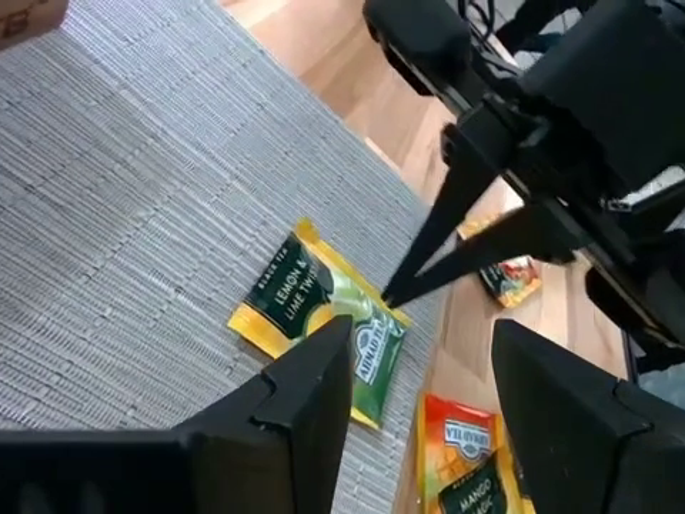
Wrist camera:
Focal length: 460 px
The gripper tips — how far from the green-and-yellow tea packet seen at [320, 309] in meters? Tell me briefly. Around 0.099 m, I'd say.
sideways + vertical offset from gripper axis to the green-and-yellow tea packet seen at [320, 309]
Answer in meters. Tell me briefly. You'd move 0.041 m left and 0.032 m down.
